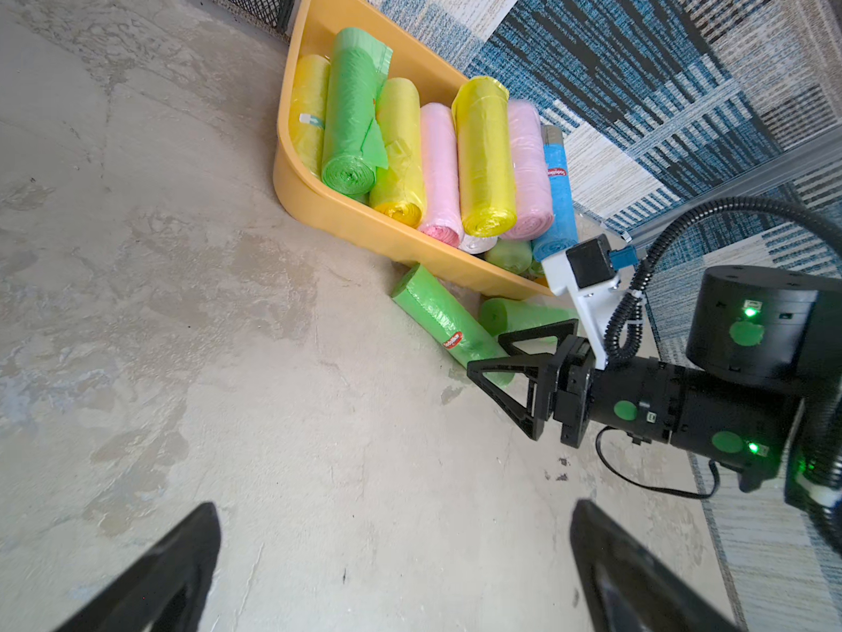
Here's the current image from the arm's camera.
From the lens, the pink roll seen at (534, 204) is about 329 mm away.
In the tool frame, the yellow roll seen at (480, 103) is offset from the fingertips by 76 mm to the right, 99 mm up and 311 mm forward.
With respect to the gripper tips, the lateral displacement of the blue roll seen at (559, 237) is 160 mm to the right.
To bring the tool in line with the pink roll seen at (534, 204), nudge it right.
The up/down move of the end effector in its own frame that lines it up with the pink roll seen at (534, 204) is 22 mm up.
